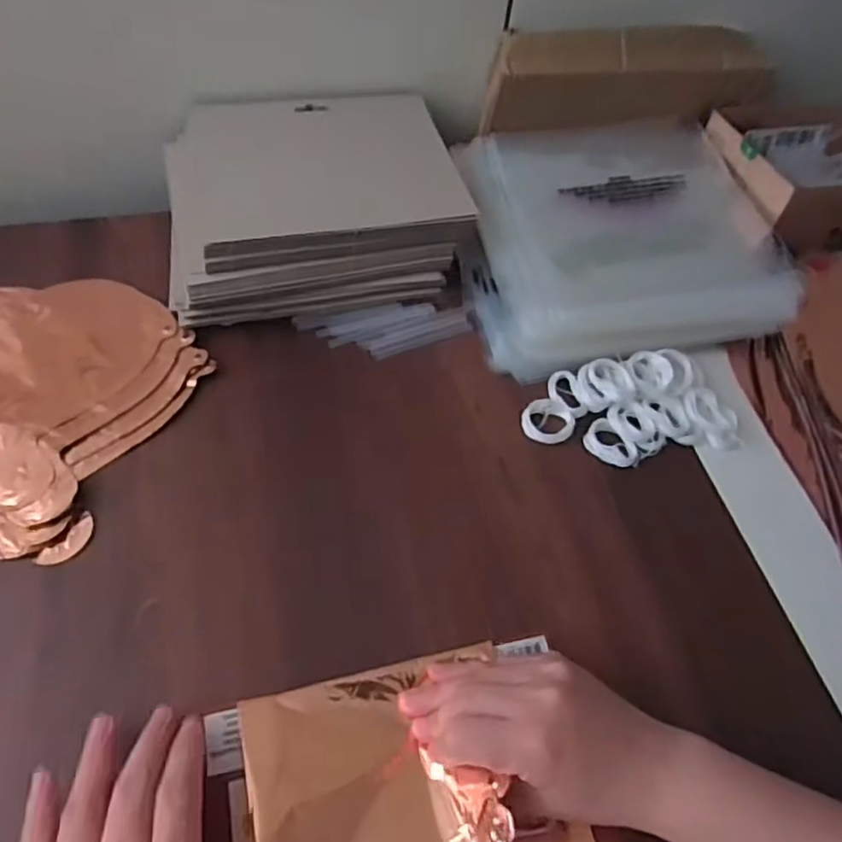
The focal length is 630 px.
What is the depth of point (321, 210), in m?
0.467
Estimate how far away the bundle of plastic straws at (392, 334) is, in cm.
47.1
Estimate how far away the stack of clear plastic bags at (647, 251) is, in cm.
51.8
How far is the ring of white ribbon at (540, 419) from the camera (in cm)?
44.0
